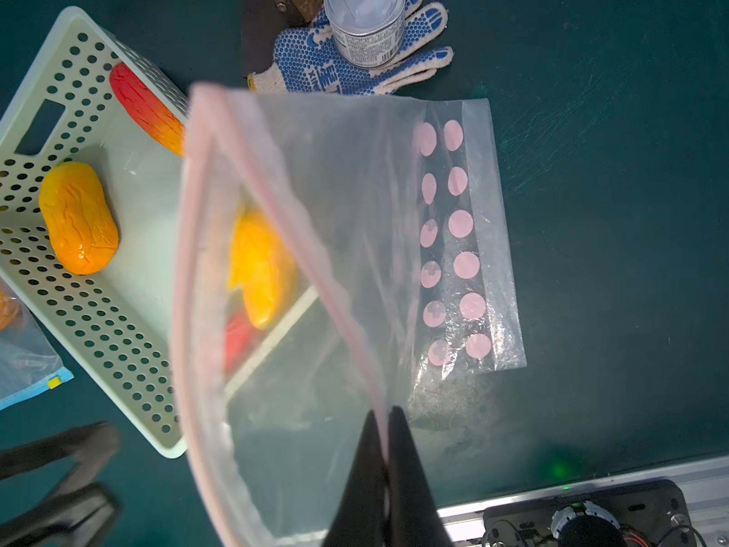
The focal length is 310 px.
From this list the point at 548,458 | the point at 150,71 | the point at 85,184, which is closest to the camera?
the point at 150,71

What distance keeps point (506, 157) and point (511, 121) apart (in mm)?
33

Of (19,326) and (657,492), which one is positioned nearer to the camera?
(657,492)

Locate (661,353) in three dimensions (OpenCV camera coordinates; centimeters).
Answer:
(30.3, 7.6, 30.2)

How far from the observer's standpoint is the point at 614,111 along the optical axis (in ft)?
0.916

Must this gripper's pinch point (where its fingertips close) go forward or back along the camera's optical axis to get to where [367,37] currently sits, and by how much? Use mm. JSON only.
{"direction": "forward", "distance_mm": 157}

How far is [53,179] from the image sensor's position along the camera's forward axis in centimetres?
36.2

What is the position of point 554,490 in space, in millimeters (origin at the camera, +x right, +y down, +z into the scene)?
(211, 224, 343)

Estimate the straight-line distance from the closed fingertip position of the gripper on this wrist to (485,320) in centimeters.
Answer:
25.9

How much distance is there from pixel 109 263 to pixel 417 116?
415 millimetres

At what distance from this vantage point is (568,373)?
322 mm

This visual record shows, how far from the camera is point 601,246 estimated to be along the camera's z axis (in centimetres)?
29.8

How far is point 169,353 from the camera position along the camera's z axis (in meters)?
0.406

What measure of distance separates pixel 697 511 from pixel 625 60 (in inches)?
16.89

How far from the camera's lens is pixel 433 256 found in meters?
0.322

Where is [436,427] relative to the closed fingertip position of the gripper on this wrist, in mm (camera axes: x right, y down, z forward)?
(79, 118, 260)

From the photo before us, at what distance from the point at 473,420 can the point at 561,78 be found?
346 millimetres

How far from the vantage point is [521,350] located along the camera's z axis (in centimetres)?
32.6

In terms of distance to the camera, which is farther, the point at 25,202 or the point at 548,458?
the point at 25,202

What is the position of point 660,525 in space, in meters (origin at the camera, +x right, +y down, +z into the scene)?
(0.314, 0.249, 0.325)

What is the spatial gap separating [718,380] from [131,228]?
66.9 centimetres

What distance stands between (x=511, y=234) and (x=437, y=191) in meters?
0.088

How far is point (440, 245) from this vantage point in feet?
1.050

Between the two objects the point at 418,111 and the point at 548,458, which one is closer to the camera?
the point at 418,111

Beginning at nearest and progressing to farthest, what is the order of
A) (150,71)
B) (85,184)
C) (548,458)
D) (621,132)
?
(621,132)
(150,71)
(548,458)
(85,184)

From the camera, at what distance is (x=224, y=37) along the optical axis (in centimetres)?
33.7

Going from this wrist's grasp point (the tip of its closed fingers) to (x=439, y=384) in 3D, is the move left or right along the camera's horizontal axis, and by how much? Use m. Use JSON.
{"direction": "right", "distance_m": 0.080}
